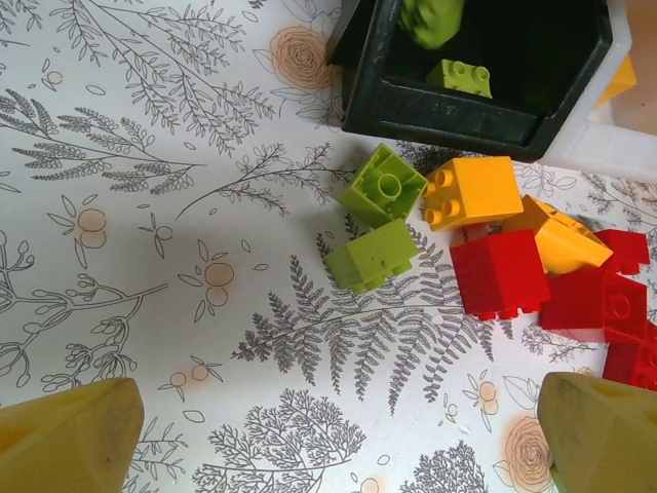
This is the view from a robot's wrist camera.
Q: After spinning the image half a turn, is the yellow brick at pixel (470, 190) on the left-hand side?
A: Yes.
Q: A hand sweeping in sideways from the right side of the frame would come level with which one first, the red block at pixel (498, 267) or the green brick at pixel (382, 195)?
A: The red block.
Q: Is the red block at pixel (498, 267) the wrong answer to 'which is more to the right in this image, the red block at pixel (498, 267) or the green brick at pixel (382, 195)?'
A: No.
